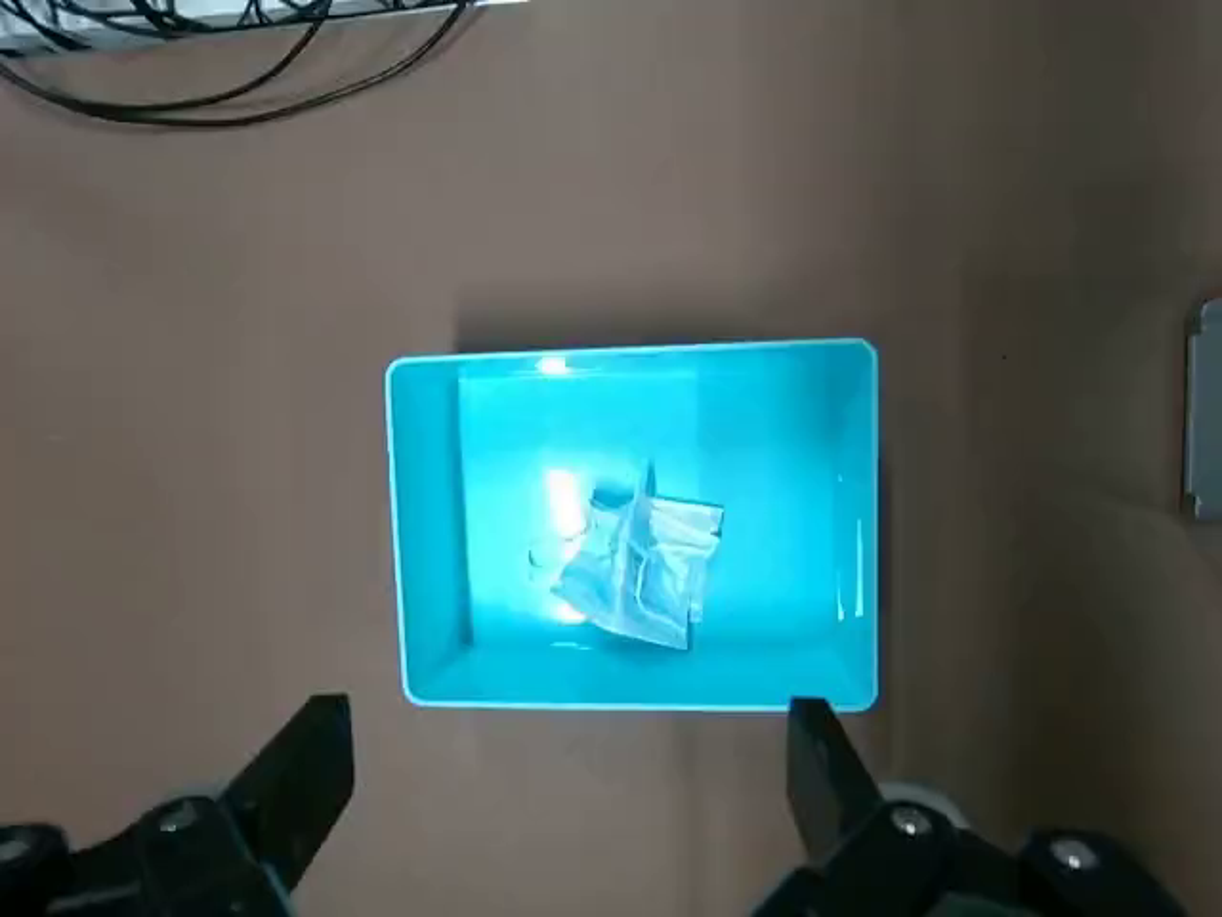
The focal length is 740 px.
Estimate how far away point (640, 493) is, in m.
0.58
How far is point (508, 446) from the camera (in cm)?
59.8
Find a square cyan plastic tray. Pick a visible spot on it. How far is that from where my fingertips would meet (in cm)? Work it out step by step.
Where the fingertips would meet: at (575, 709), depth ~ 15.6 cm
Square cyan plastic tray: at (503, 440), depth ~ 59.8 cm
Forward = object depth - fingertip depth = 59.8 - 15.6 = 44.2 cm
Right of the fingertips ~ -8.1 cm
Down from the fingertips ~ -7.4 cm
Distance = sqrt(forward**2 + right**2 + down**2) = sqrt(44.2**2 + (-8.1)**2 + (-7.4)**2) = 45.5 cm
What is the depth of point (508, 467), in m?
0.60
